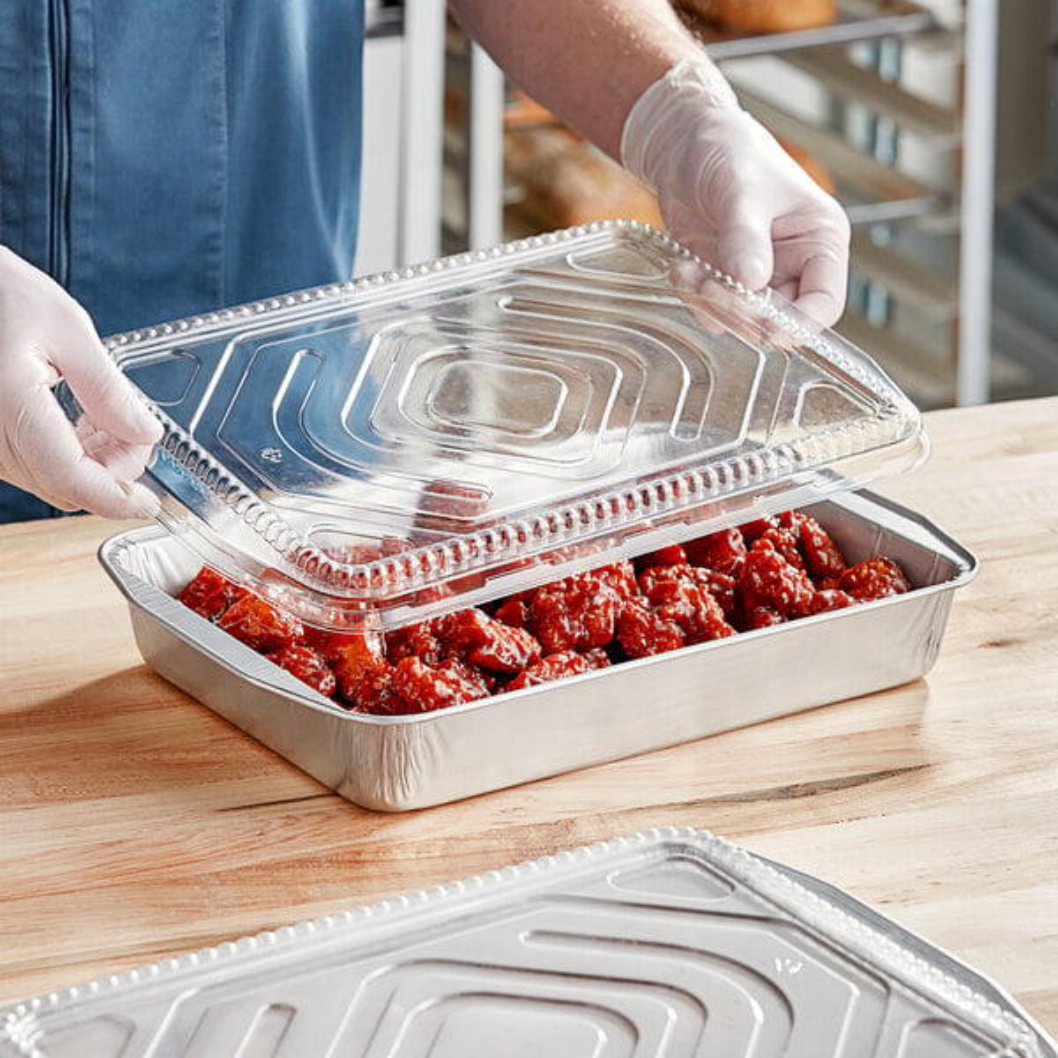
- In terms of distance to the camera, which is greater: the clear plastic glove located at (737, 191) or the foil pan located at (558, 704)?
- the clear plastic glove
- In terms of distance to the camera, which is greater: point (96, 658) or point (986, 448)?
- point (986, 448)
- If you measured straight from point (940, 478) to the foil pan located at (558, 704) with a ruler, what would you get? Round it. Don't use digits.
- thirty-five centimetres
